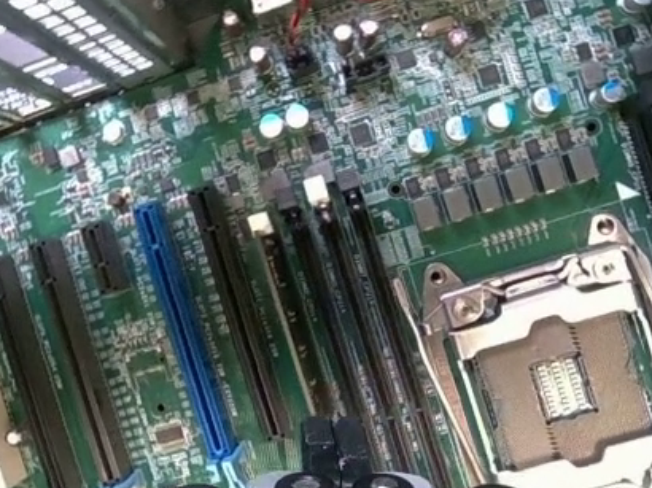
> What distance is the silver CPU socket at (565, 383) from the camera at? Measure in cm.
Roughly 21.2 centimeters.
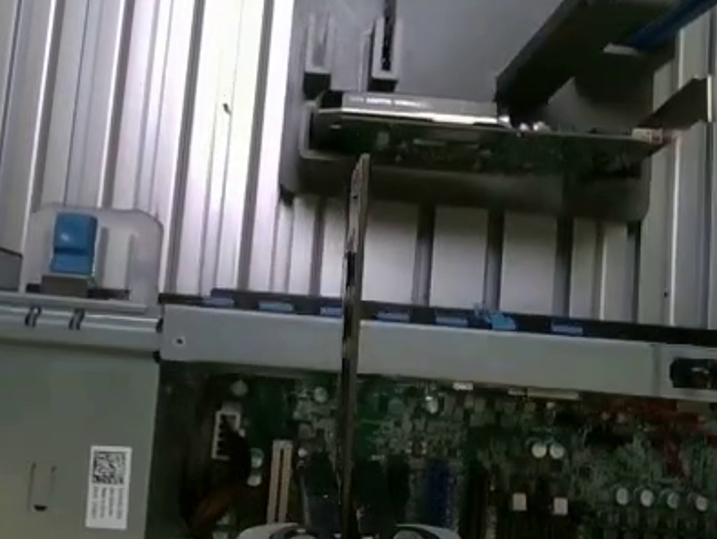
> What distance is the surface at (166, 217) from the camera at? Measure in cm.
Roughly 39.0 centimeters.
